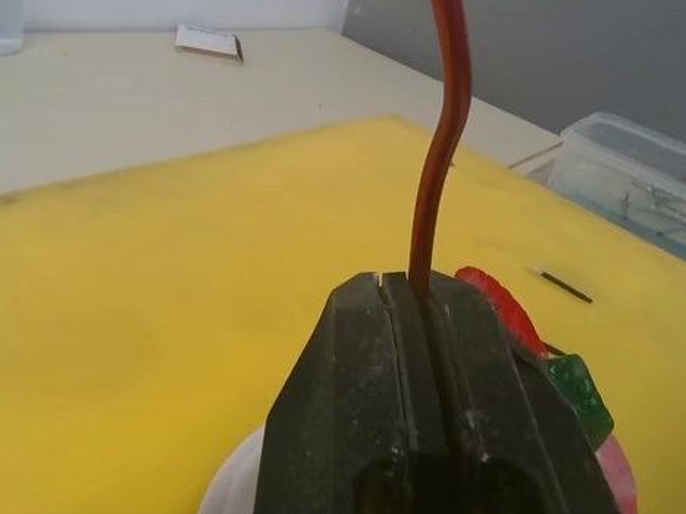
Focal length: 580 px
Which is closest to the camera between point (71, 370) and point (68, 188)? Point (71, 370).
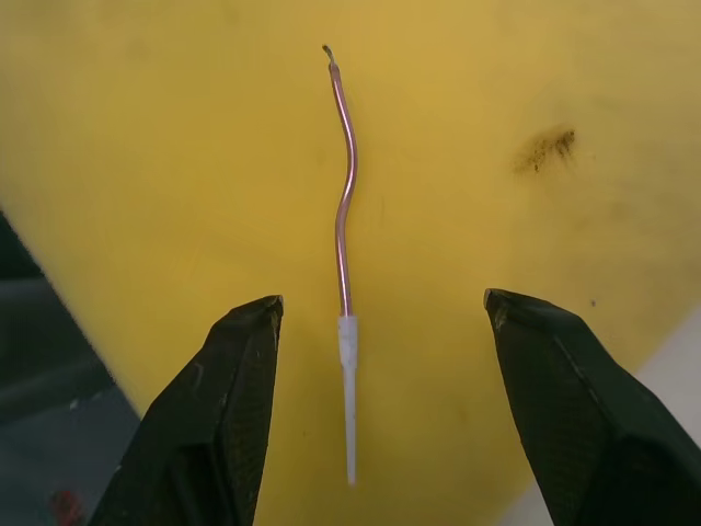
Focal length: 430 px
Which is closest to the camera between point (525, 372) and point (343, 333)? Point (525, 372).
